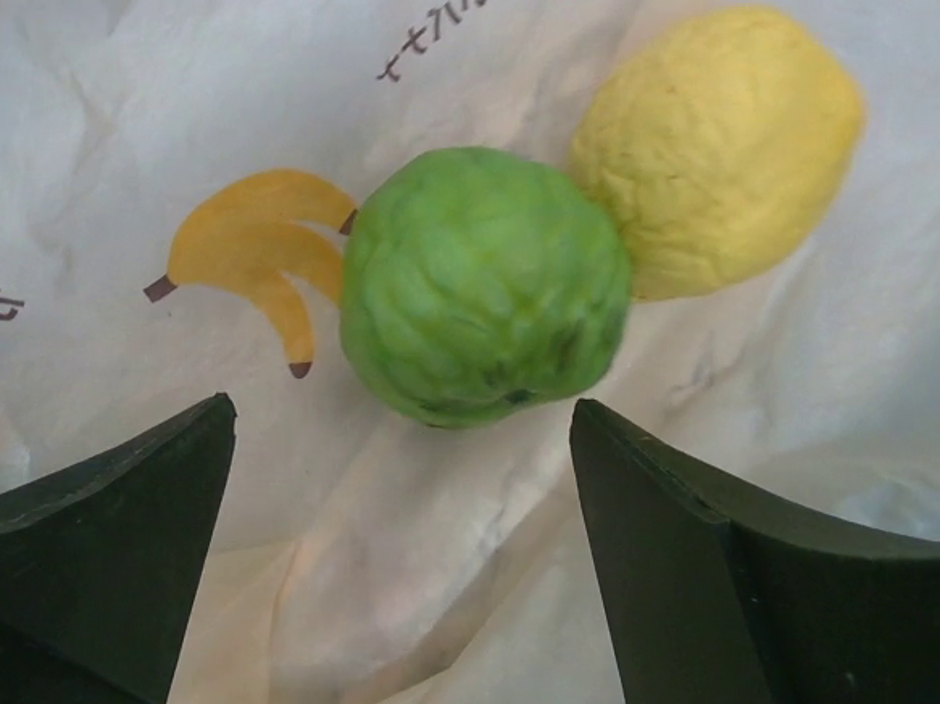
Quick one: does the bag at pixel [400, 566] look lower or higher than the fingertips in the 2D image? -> Lower.
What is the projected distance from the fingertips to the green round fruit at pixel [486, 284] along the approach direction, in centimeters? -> 2 centimeters.
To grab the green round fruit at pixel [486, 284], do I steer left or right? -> Right.
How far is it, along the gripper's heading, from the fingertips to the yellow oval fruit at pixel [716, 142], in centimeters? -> 6 centimeters.
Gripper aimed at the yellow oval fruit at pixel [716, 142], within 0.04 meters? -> No.
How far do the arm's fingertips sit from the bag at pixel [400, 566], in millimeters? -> 75 millimeters.
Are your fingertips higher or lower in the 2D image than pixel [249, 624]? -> Higher.
